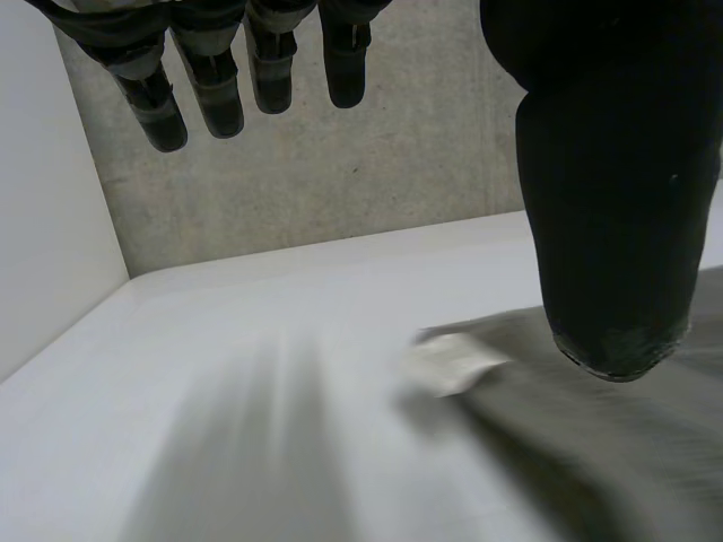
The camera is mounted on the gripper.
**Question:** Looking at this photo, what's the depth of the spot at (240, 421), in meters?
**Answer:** 0.309 meters

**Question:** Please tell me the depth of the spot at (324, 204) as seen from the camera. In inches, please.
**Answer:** 26.4 inches

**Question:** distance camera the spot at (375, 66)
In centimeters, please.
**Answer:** 62.5 centimeters

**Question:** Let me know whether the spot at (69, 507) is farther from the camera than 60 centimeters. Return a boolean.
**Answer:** false

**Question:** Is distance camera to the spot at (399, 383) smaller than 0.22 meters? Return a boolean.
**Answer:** false

